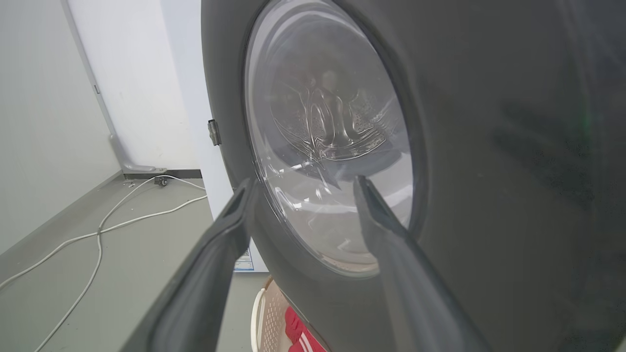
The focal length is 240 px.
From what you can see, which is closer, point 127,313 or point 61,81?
point 127,313

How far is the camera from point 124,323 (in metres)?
0.58

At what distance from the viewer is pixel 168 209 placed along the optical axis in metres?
0.99

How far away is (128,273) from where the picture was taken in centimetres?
71.8

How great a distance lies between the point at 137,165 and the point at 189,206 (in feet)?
1.41

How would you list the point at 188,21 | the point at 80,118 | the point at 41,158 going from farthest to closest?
1. the point at 80,118
2. the point at 41,158
3. the point at 188,21

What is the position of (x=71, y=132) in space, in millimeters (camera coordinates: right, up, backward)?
(-945, 148, -909)

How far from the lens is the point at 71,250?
0.80 metres

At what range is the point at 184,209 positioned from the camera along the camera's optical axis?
989 millimetres

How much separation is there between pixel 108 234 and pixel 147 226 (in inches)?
5.31

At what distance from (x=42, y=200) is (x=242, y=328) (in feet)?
2.85

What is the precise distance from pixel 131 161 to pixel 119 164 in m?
0.06

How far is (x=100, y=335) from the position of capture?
1.810 feet

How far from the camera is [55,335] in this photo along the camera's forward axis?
54.7 cm

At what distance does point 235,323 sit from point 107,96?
3.597 feet

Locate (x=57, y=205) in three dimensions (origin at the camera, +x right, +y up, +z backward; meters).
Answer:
(-0.949, -0.133, -0.856)

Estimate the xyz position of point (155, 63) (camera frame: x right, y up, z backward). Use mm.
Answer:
(-632, 433, -958)

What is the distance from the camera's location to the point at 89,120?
98.6 cm

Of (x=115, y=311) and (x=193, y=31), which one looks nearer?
(x=193, y=31)

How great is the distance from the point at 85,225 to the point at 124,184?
0.31m

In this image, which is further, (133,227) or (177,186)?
(177,186)

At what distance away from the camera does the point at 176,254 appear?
2.556 ft

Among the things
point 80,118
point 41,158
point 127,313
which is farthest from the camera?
point 80,118
